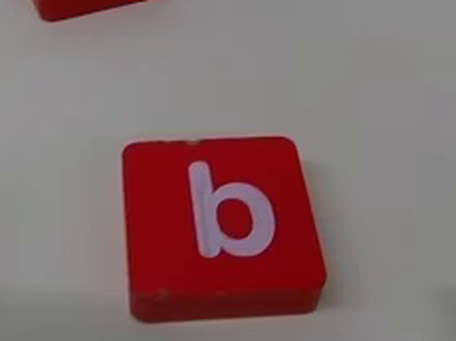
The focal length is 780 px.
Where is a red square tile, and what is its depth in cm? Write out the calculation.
Position in the image: (219, 217)
Edge pixels: (128, 233), (314, 222)
Size in the image = √((314 − 128)² + (233 − 222)²) = 186 px
Real size ≈ 3.0 cm
Distance = focal length × real size ÷ size in the image = 780 × 3.0 ÷ 186 = 12.6 cm
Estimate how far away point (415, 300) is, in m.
0.127
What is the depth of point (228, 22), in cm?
17.0
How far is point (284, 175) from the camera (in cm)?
13.1
